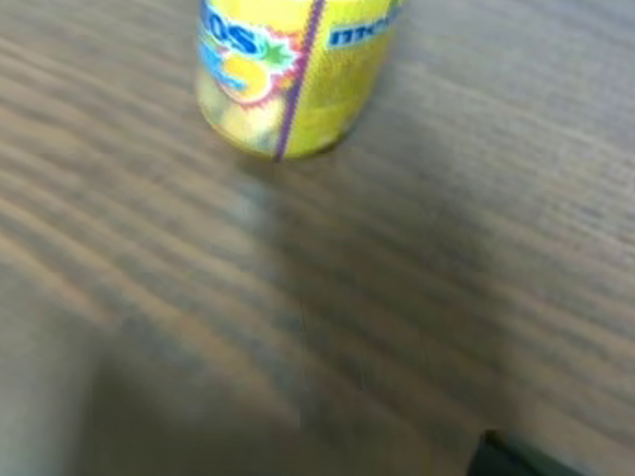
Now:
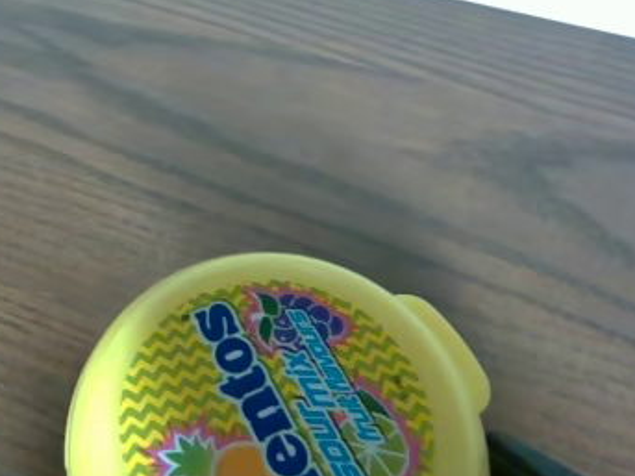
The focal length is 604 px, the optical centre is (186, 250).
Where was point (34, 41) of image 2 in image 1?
out of view
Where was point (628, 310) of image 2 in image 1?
[598, 14]
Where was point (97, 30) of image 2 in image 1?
out of view
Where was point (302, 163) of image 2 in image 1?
out of view
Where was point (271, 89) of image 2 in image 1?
out of view
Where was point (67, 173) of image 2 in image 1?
out of view
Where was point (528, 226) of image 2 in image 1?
out of view
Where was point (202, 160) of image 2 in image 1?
out of view
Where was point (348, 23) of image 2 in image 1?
out of view
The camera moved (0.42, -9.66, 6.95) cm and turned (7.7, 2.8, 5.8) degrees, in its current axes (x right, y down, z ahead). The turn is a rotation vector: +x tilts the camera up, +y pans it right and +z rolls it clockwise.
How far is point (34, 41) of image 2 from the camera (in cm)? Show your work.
Match in image 1: out of view, so can't triangulate
Estimated depth ≈ 26.0 cm
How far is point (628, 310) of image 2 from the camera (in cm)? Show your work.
Match in image 1: (598, 14)
Lens distortion: too large to triangulate
Estimated depth ≈ 19.0 cm
